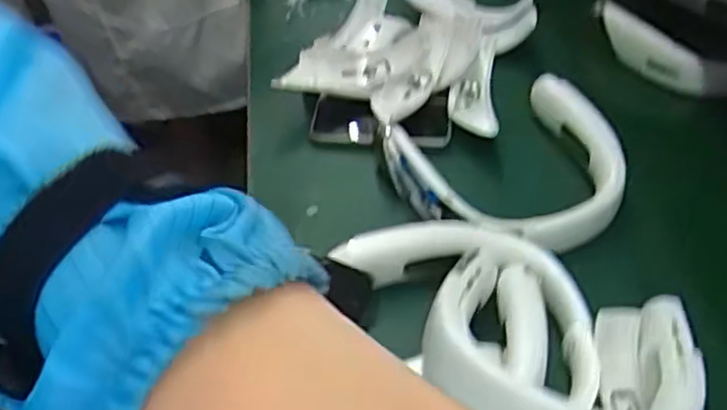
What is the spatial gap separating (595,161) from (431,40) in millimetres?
222

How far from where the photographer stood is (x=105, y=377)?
13.3cm

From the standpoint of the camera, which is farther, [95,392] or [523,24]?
[523,24]

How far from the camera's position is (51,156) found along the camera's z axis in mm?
172

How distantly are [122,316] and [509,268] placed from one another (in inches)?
19.30

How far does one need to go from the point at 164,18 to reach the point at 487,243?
25.04 inches

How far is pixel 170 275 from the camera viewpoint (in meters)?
0.142

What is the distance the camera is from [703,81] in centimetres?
79.7

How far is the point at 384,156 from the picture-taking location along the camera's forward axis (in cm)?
73.0

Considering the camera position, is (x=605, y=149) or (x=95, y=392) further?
(x=605, y=149)

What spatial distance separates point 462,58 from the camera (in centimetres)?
79.5

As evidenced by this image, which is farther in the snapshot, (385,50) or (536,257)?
(385,50)

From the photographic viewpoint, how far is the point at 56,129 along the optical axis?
0.594ft

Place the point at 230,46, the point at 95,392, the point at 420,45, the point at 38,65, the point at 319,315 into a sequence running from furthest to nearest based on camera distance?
1. the point at 230,46
2. the point at 420,45
3. the point at 38,65
4. the point at 319,315
5. the point at 95,392

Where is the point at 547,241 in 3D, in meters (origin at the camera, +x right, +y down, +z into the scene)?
(0.167, 0.033, 0.645)

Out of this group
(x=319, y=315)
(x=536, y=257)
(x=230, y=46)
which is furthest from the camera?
(x=230, y=46)

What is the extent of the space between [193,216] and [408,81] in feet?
2.193

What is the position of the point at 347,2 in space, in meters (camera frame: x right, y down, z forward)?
(-0.022, -0.277, 0.971)

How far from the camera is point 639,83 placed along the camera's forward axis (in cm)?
83.2

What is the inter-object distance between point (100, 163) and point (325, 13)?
2.916 ft

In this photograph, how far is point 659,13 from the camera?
3.119 feet

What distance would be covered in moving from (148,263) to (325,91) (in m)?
0.669

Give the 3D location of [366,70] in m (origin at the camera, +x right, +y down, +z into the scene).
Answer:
(0.004, -0.156, 0.820)
